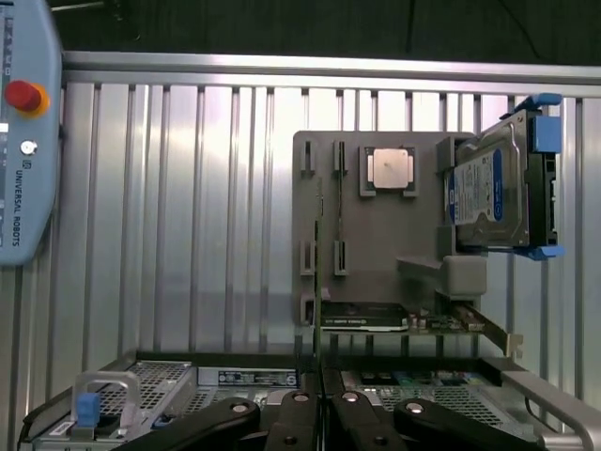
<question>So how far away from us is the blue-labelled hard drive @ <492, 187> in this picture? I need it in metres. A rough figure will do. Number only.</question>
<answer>0.31</answer>
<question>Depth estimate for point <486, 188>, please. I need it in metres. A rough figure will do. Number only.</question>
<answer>0.32</answer>
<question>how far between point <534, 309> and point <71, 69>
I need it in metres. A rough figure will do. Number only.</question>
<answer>0.60</answer>
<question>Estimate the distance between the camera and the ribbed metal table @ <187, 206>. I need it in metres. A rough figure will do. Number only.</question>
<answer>0.42</answer>
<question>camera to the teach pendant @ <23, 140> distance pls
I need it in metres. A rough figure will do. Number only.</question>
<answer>0.38</answer>
